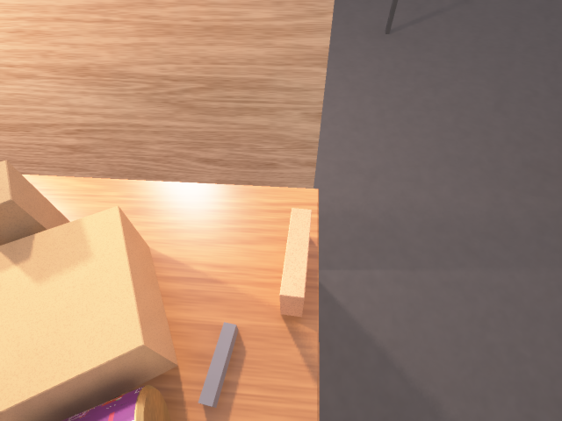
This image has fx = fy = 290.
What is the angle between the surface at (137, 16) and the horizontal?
90°
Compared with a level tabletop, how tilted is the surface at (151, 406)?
90°
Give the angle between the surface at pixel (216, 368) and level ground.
0°
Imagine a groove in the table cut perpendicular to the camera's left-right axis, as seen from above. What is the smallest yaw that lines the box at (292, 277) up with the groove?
9°
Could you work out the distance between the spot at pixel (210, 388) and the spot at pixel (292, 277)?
127 millimeters
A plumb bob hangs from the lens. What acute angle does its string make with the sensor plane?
52°
